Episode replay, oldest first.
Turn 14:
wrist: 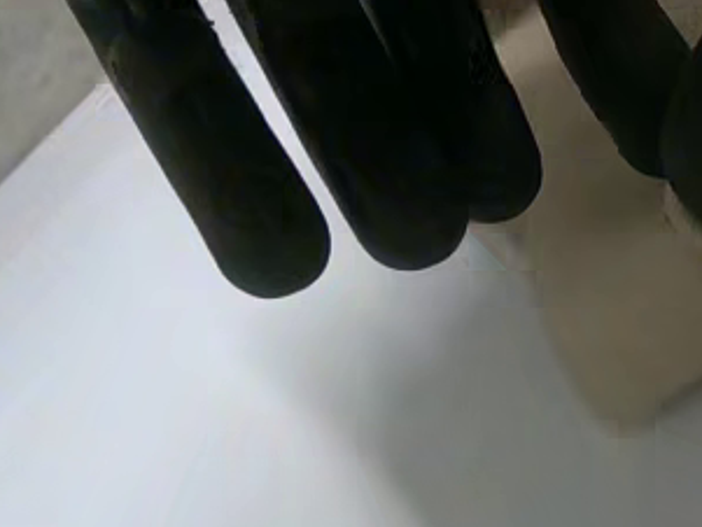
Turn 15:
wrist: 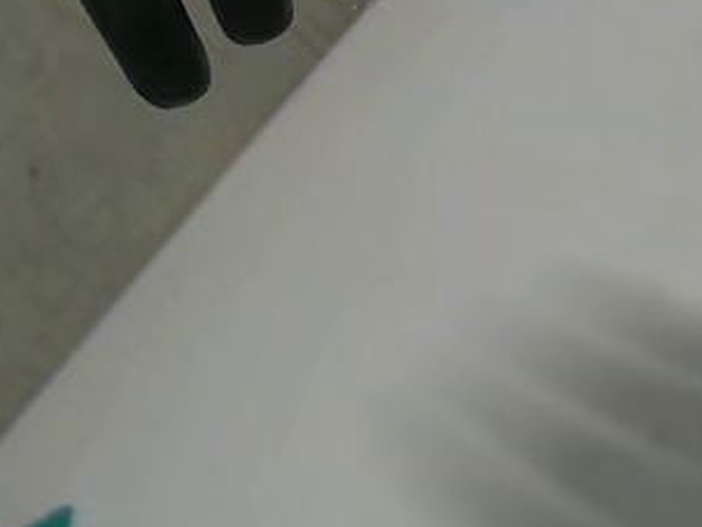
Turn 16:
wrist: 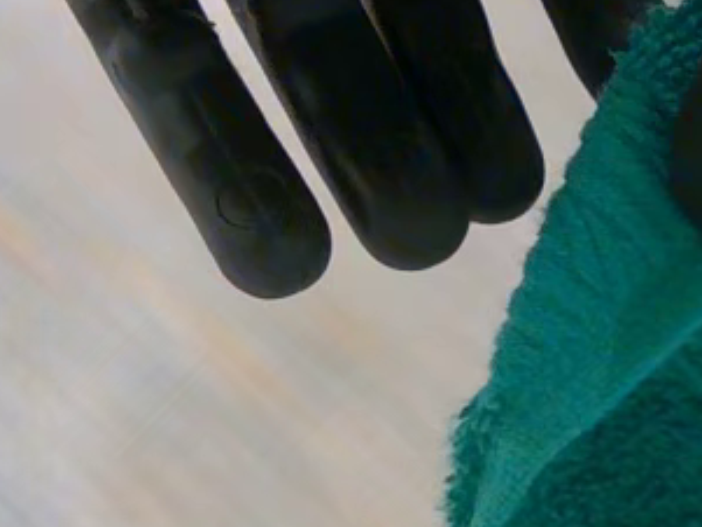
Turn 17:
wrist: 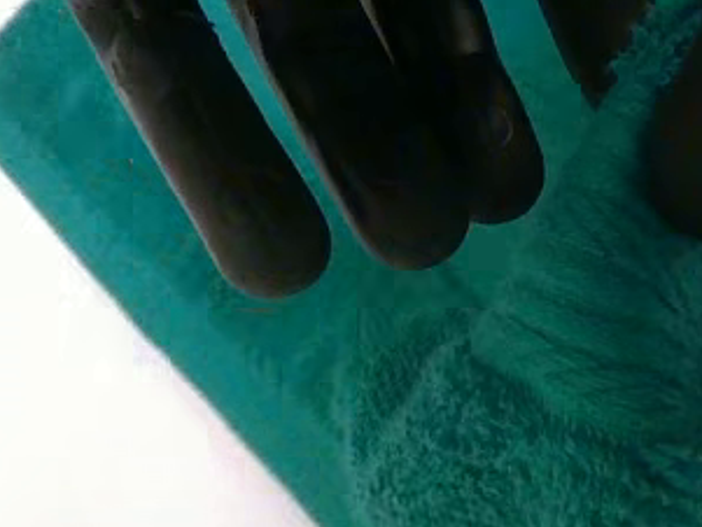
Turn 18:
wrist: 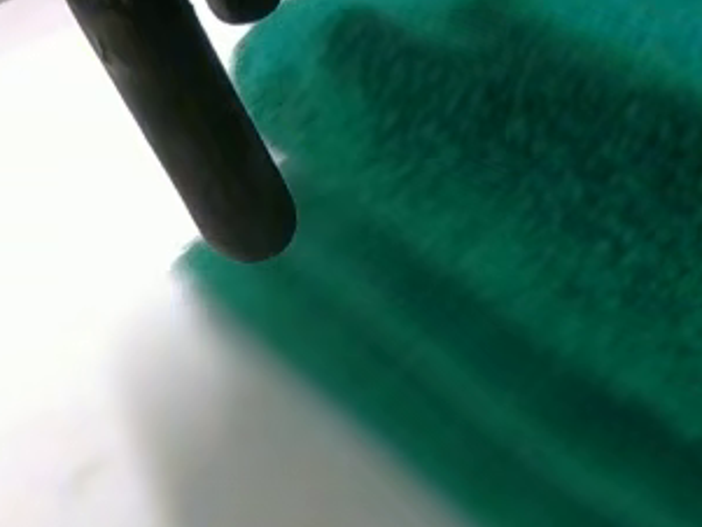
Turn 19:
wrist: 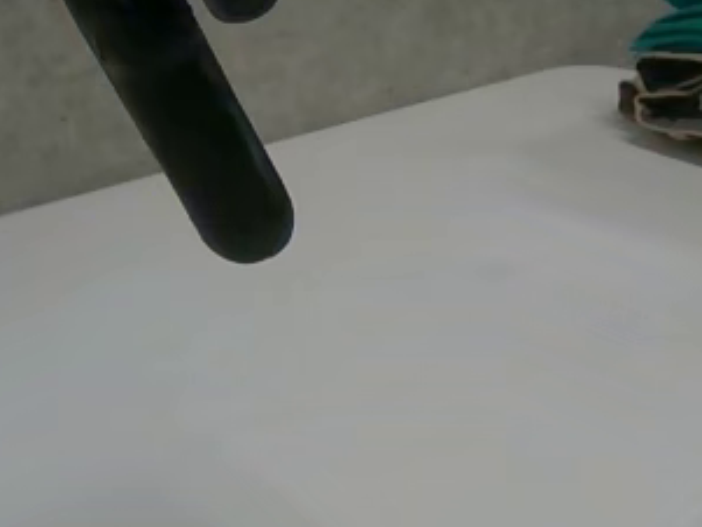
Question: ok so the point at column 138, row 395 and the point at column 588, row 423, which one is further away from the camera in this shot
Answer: The point at column 138, row 395.

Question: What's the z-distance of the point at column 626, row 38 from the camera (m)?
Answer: About 1.023 m.

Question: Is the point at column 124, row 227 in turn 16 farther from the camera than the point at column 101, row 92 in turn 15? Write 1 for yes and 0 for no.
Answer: 0

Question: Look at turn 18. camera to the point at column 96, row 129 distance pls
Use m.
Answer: About 0.352 m.

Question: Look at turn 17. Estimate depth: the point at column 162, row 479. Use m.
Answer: About 0.295 m.

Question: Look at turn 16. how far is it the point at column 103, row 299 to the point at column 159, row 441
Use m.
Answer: About 0.087 m.

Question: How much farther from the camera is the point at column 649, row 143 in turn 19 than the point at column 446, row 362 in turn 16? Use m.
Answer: 0.153 m.

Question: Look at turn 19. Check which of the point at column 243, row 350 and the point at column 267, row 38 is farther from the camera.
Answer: The point at column 267, row 38.

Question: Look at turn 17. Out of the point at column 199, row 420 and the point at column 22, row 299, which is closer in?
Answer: The point at column 199, row 420.

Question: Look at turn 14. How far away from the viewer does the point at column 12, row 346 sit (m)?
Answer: About 0.356 m.

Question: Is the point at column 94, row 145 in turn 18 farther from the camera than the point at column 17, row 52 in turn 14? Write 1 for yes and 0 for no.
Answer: 0

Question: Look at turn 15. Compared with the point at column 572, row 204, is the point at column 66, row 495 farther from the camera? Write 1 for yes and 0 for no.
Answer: 1

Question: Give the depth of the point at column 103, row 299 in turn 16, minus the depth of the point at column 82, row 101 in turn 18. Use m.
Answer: 0.157 m.

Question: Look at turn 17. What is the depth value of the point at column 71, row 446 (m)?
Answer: About 0.316 m.

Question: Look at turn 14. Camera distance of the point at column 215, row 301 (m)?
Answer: About 0.264 m.

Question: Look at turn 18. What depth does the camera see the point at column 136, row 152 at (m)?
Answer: About 0.319 m.

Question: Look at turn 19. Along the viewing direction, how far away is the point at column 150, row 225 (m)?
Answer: About 0.628 m.

